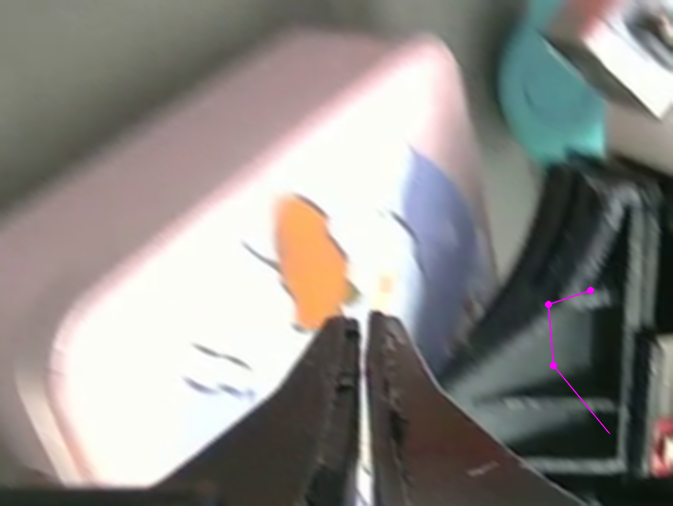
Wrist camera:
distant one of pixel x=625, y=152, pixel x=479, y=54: pixel x=479, y=54
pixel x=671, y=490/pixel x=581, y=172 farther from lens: pixel x=671, y=490
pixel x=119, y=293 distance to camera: 0.218 m
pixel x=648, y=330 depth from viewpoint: 0.300 m
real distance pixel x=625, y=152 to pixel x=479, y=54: 0.149 m
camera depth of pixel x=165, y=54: 0.286 m
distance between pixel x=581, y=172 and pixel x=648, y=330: 0.058 m
